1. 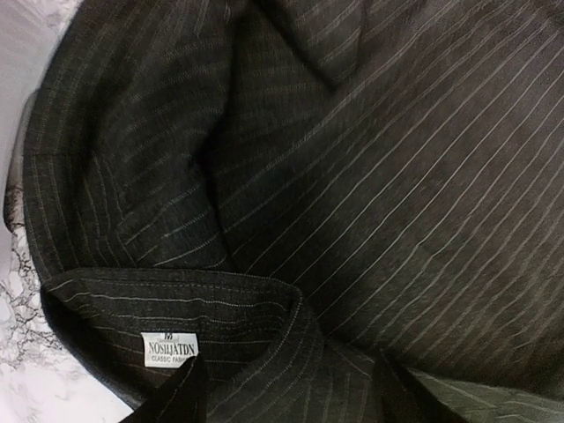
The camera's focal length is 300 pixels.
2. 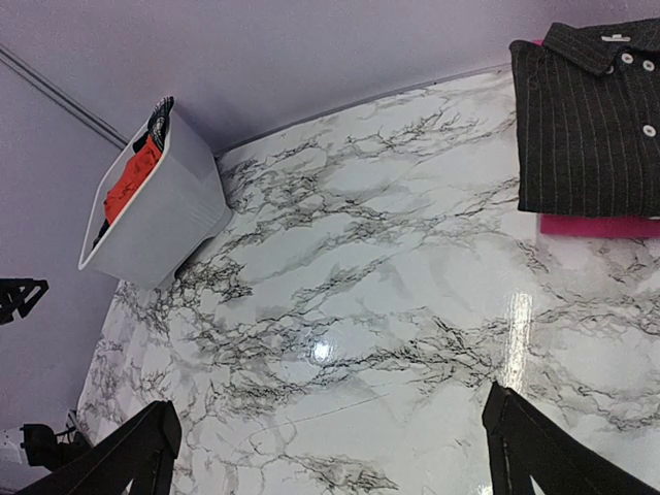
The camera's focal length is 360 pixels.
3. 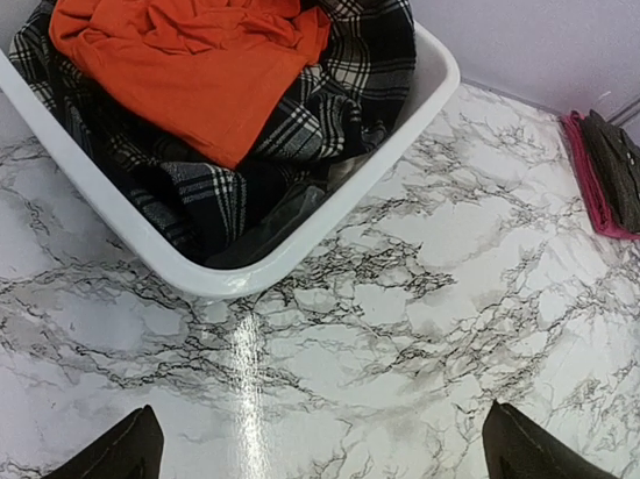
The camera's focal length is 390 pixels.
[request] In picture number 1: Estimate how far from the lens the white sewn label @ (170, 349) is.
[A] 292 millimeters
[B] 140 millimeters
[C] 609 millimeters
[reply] B
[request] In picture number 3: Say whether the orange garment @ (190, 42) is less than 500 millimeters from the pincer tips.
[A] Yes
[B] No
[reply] A
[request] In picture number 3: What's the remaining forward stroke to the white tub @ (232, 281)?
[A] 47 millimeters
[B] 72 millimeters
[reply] B
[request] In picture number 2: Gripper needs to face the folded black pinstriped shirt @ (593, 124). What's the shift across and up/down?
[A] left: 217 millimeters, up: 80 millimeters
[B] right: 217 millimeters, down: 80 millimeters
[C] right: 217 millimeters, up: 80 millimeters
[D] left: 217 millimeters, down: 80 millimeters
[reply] C
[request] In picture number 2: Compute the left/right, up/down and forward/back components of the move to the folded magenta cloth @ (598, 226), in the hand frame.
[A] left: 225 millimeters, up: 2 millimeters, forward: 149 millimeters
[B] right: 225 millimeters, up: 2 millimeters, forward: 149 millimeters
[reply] B
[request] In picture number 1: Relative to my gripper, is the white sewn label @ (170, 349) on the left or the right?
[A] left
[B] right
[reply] A
